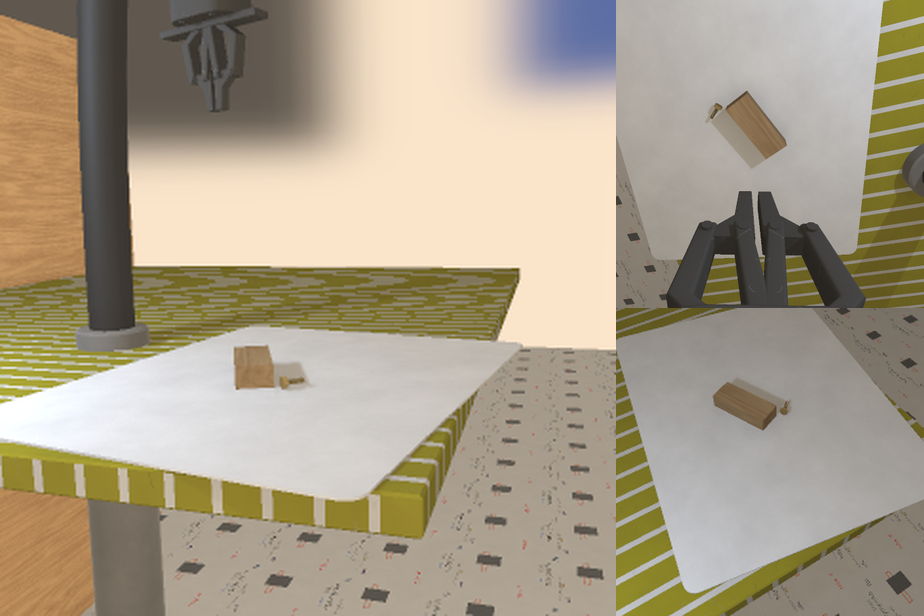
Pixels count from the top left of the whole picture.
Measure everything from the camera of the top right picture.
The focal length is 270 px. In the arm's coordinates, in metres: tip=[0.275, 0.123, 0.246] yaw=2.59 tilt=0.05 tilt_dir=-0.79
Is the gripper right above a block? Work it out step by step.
Block: pixel (756, 125)
Spot straight below the gripper: (753, 92)
Offset right in the image ≈ 0.005 m
Offset up in the image ≈ -0.041 m
Image right, in the arm's axes = (cos(yaw), sin(yaw)) = (cos(2.59), sin(2.59)) = (-0.852, 0.524)
Image up, in the arm's axes = (-sin(yaw), cos(yaw)) = (-0.524, -0.852)
Move = offset right · image right + offset up · image up = 0.005 · (-0.852, 0.524) + (-0.041) · (-0.524, -0.852) = (0.017, 0.038) m
New position = tip + move = (0.275, 0.123) + (0.017, 0.038) = (0.292, 0.161) m
Length of the move = √(0.017² + 0.038²) = 0.042 m
Lined up (within 0.02 m)? 0.042 ≥ 0.02, so no
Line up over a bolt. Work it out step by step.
Bolt: pixel (716, 108)
Spot straight below the gripper: (753, 92)
Offset right in the image ≈ -0.049 m
Offset up in the image ≈ -0.022 m
Image right, in the arm's axes = (cos(yaw), sin(yaw)) = (cos(2.59), sin(2.59)) = (-0.852, 0.524)
Image up, in the arm's axes = (-sin(yaw), cos(yaw)) = (-0.524, -0.852)
Move = offset right · image right + offset up · image up = -0.049 · (-0.852, 0.524) + (-0.022) · (-0.524, -0.852) = (0.053, -0.007) m
New position = tip + move = (0.275, 0.123) + (0.053, -0.007) = (0.328, 0.116) m
Length of the move = √(0.053² + (-0.007)²) = 0.053 m
Already lined up (within 0.02 m)? 0.053 ≥ 0.02, so no
